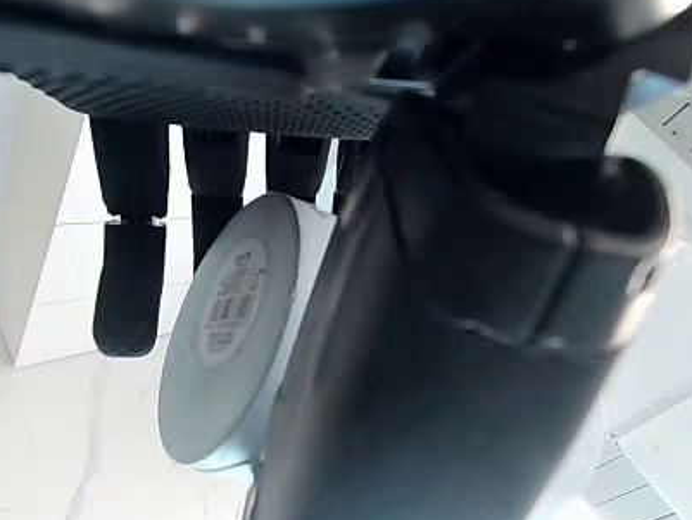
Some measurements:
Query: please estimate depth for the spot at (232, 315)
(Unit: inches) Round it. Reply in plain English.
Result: Measured from the camera, the spot at (232, 315) is 4 inches away.
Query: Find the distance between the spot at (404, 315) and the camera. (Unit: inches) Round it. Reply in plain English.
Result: From where the picture was taken, the spot at (404, 315) is about 2 inches away.
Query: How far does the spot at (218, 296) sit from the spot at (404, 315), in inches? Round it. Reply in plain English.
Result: The straight-line distance between the spot at (404, 315) and the spot at (218, 296) is 3 inches.
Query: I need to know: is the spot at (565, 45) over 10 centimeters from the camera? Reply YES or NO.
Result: NO
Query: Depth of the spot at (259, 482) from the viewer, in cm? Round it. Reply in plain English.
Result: The camera is separated from the spot at (259, 482) by 8 centimeters.
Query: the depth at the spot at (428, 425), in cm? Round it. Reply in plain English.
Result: The range from the camera to the spot at (428, 425) is 6 centimeters.
